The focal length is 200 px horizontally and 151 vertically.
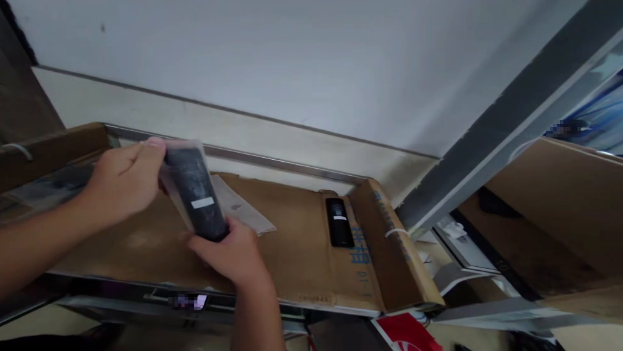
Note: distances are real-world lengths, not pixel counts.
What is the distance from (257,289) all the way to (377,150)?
41.8 centimetres

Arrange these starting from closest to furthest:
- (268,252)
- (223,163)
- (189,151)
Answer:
(189,151), (268,252), (223,163)

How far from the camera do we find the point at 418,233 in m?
0.40

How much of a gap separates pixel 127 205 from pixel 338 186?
0.45 meters

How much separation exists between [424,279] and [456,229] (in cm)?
25.9

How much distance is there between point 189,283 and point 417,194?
0.42 m

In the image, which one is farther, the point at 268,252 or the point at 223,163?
the point at 223,163

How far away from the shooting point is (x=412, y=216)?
0.40 metres

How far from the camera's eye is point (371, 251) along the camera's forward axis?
1.201 ft

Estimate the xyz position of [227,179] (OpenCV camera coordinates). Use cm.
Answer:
(-20.8, 1.3, 47.8)

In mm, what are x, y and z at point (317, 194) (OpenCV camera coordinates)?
(13, 67, 522)

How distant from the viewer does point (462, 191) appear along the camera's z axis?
0.35 meters

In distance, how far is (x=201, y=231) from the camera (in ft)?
0.81

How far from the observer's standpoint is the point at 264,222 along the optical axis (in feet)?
1.19

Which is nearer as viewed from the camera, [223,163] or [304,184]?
[223,163]

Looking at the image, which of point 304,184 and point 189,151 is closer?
point 189,151

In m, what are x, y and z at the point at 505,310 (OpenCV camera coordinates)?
(0.709, 0.661, 0.775)

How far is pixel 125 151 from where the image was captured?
180 millimetres

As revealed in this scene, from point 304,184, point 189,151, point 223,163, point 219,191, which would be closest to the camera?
point 189,151

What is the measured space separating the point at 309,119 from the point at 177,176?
0.30m

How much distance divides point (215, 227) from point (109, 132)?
394 millimetres

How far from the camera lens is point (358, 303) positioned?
0.925ft

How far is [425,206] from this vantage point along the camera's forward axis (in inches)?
14.92
